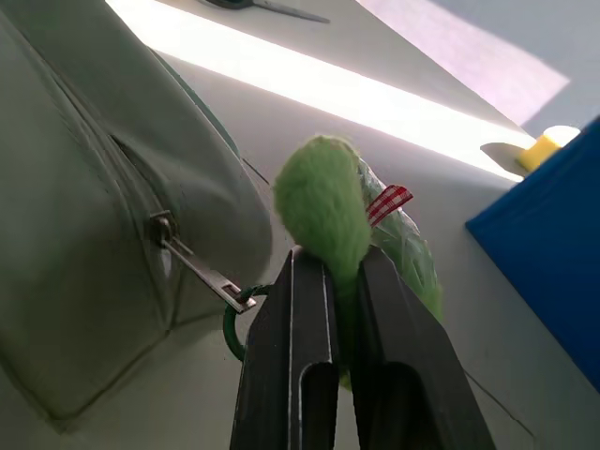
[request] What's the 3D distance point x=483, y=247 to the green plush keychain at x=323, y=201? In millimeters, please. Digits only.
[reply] 367
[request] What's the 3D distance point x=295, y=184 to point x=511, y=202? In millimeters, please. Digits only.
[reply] 333
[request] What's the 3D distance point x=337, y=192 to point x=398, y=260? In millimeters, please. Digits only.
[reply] 39
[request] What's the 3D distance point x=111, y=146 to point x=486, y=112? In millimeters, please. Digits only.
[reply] 613
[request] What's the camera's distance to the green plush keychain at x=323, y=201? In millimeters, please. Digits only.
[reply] 76
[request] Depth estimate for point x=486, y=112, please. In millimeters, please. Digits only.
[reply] 587
